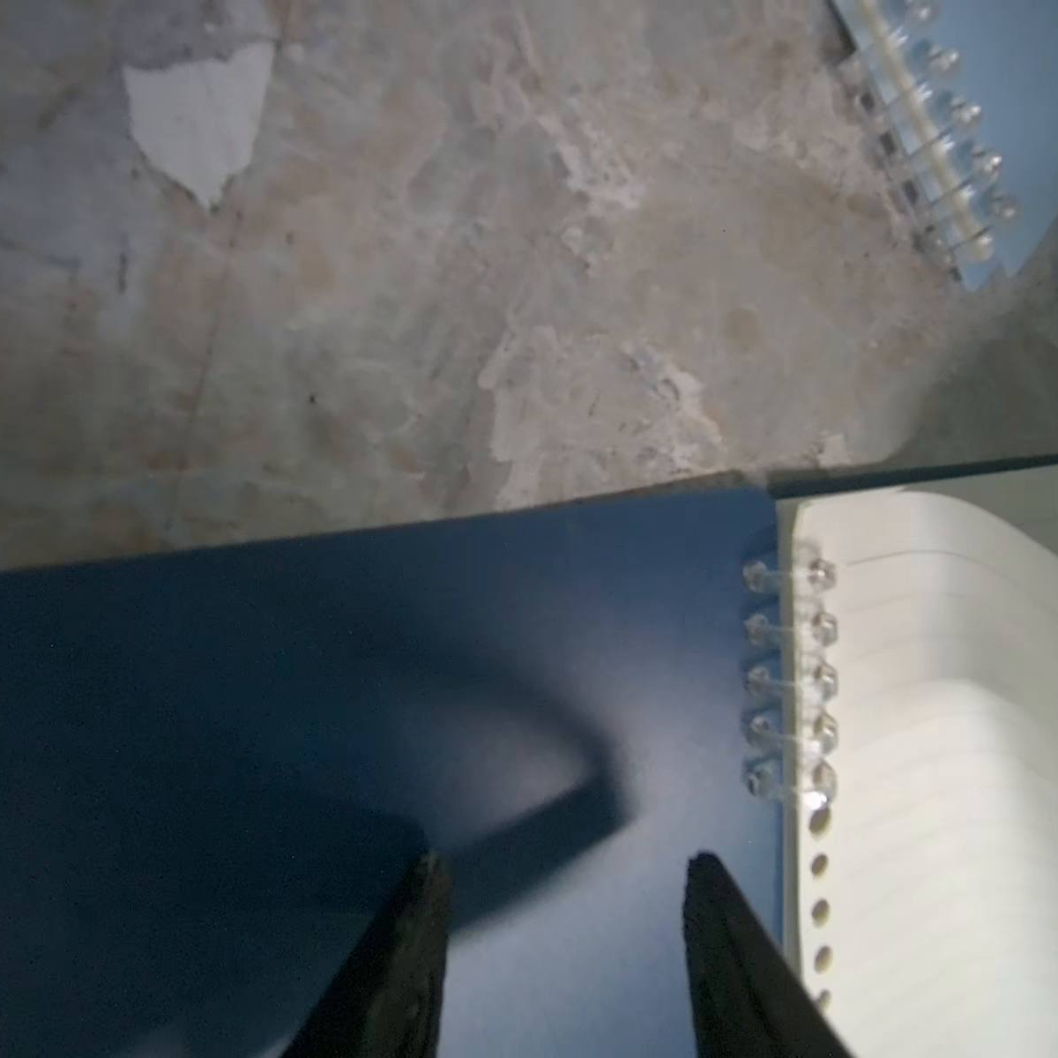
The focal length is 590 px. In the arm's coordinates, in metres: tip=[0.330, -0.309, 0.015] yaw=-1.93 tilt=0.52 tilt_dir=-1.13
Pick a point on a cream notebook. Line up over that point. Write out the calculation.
Cream notebook: pixel (1016, 901)
Going straight down, the gripper lands at: (548, 845)
Error right in the picture: about 0.114 m
Error up in the picture: about -0.036 m
Picture right, in the arm's axes = (cos(yaw), sin(yaw)) = (cos(-1.93), sin(-1.93)) = (-0.352, -0.936)
Picture up, in the arm's axes = (-sin(yaw), cos(yaw)) = (0.936, -0.352)
Move = error right * picture right + error up * picture up = 0.114 * (-0.352, -0.936) + (-0.036) * (0.936, -0.352) = (-0.074, -0.094) m
Goal = tip + move = (0.330, -0.309) + (-0.074, -0.094) = (0.256, -0.403) m
Distance to move = sqrt((-0.074)^2 + (-0.094)^2) = 0.120 m
Already lined up (within 0.02 m)? 0.120 >= 0.02, so no
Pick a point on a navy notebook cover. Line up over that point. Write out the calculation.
Navy notebook cover: pixel (93, 791)
Going straight down, the gripper lands at: (548, 845)
Error right in the picture: about -0.063 m
Error up in the picture: about 0.021 m
Picture right, in the arm's axes = (cos(yaw), sin(yaw)) = (cos(-1.93), sin(-1.93)) = (-0.352, -0.936)
Picture up, in the arm's axes = (-sin(yaw), cos(yaw)) = (0.936, -0.352)
Move = error right * picture right + error up * picture up = -0.063 * (-0.352, -0.936) + 0.021 * (0.936, -0.352) = (0.042, 0.052) m
Goal = tip + move = (0.330, -0.309) + (0.042, 0.052) = (0.372, -0.257) m
Distance to move = sqrt(0.042^2 + 0.052^2) = 0.067 m
Already lined up (within 0.02 m)? 0.067 >= 0.02, so no
